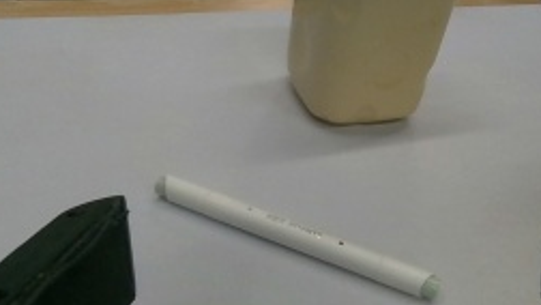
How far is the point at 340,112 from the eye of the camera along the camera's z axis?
301 millimetres

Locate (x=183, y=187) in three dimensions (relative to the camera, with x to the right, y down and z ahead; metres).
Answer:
(-0.044, 0.018, 0.240)

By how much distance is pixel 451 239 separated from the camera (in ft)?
0.791

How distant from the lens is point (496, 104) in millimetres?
364

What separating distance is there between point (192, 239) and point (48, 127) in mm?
126

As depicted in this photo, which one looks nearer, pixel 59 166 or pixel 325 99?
pixel 59 166

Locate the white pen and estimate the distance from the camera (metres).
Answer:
(295,237), 0.223 metres

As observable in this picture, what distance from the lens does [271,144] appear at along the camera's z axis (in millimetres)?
292

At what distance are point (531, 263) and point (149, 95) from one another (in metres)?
0.255

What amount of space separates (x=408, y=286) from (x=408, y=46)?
0.475ft

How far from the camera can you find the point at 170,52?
378 millimetres

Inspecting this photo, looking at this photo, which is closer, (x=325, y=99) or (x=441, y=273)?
(x=441, y=273)

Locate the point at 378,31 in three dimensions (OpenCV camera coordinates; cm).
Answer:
(6.2, -6.8, 26.8)

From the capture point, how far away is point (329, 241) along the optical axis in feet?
0.722

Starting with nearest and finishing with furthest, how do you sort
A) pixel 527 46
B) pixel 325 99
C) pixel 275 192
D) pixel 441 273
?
pixel 441 273, pixel 275 192, pixel 325 99, pixel 527 46

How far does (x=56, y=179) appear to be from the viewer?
25.0cm

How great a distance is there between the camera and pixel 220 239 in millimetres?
228

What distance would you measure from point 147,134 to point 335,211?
0.410ft
